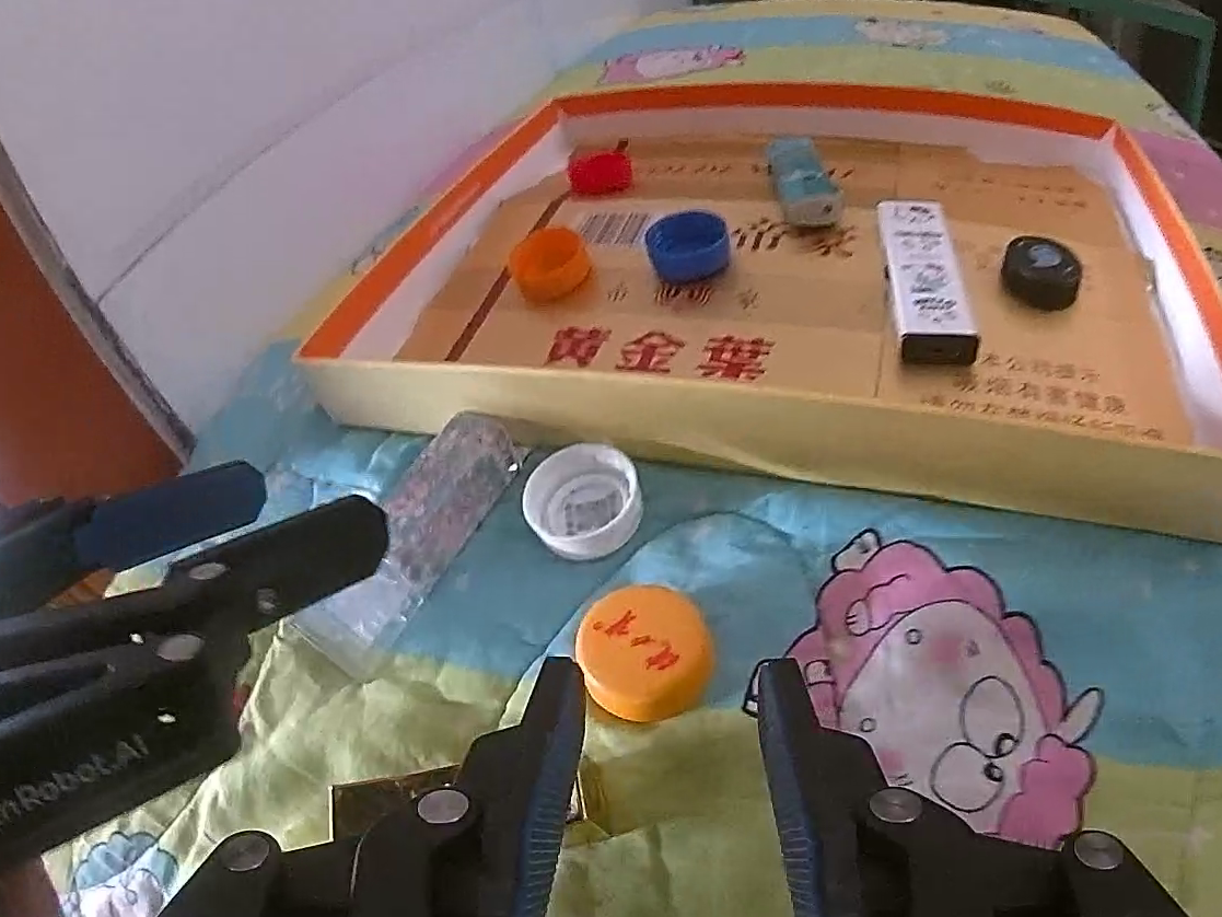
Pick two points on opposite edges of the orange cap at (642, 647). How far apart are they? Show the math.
Physical size: about 3.1 cm
Endpoints: (623, 586), (666, 719)
Size in pixels = sqrt((666 - 623)^2 + (719 - 586)^2) = 140 px
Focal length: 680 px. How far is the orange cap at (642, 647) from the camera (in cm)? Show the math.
Distance from the camera = focal length * physical size / size in pixels = 680 * 3.1 / 140 = 15.1 cm
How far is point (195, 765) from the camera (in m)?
0.074
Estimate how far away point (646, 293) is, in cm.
23.4
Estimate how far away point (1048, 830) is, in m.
0.112
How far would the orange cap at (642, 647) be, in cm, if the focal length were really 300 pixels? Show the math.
Distance from the camera = focal length * physical size / size in pixels = 300 * 3.1 / 140 = 6.6 cm
